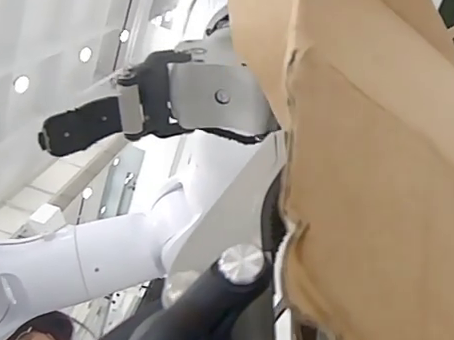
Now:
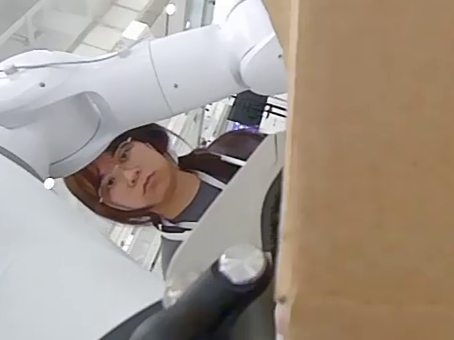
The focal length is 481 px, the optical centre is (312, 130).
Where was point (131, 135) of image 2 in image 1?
[33, 324]
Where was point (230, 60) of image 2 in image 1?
[153, 246]
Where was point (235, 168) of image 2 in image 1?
out of view
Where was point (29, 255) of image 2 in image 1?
out of view
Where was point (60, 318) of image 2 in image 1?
out of view
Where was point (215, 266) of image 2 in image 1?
on the gripper
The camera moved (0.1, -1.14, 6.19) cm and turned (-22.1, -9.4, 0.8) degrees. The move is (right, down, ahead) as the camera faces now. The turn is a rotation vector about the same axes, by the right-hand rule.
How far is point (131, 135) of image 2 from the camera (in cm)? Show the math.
In image 1: (33, 324)
Lens distortion: too large to triangulate
Depth ≈ 96.1 cm
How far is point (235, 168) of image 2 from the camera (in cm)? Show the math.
In image 1: out of view, so can't triangulate
Depth ≈ 103.0 cm
